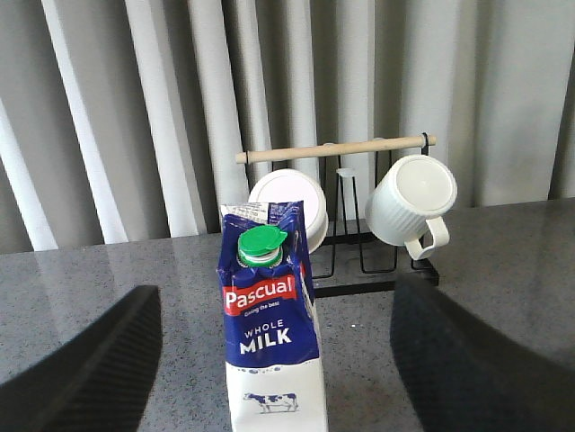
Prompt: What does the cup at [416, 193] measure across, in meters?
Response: 0.076 m.

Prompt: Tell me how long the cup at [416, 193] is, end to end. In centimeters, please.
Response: 11.3 cm.

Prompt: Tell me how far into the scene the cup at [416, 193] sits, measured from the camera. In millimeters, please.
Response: 471 mm.

